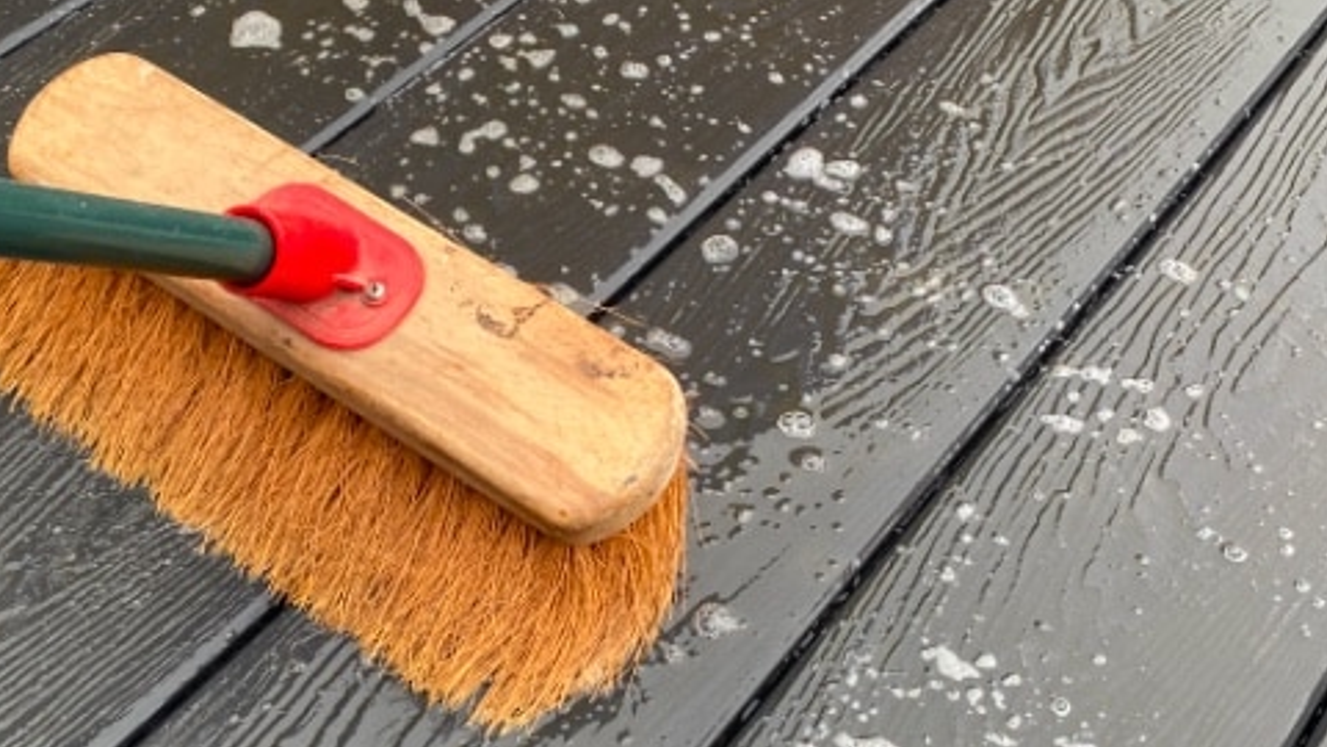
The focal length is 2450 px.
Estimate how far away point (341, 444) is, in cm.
92.9
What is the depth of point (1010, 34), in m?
1.13
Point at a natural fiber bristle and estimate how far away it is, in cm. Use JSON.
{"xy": [316, 491], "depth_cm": 92.6}
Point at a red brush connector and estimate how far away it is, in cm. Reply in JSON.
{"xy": [333, 269], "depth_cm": 89.7}
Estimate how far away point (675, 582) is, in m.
0.92
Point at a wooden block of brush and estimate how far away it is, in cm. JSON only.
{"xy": [443, 349], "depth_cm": 89.8}
